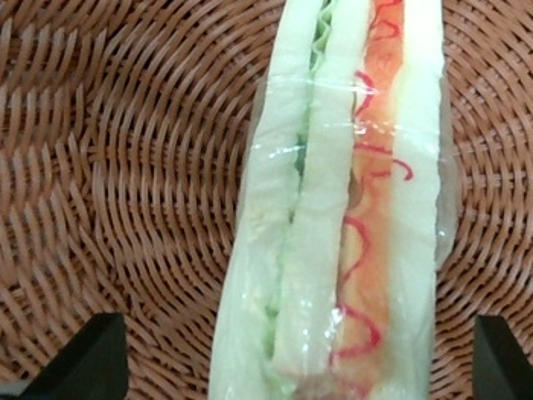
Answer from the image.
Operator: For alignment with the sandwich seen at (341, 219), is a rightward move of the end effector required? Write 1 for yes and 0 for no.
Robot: 1
